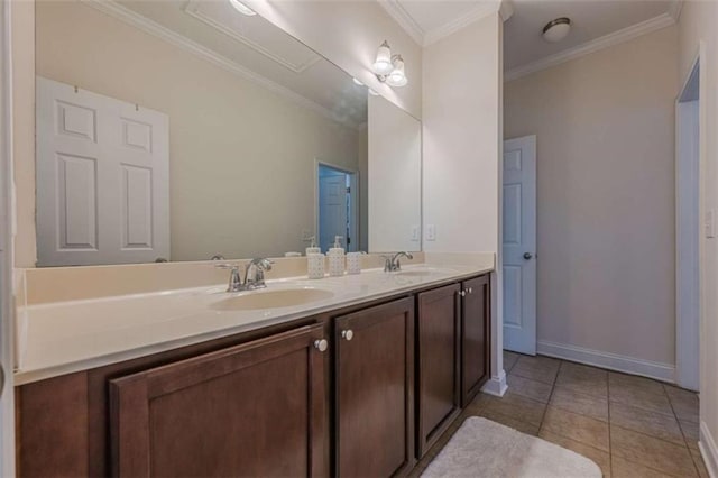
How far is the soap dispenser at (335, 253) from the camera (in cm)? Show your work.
Edge pixels: (335, 235), (338, 276)
Real size ≈ 20.9 cm
Size in pixels = √((338 - 335)² + (276 - 235)²) = 41 px
Focal length ≈ 320 px
Distance = focal length × real size / size in pixels = 320 × 20.9 / 41 = 163.1 cm
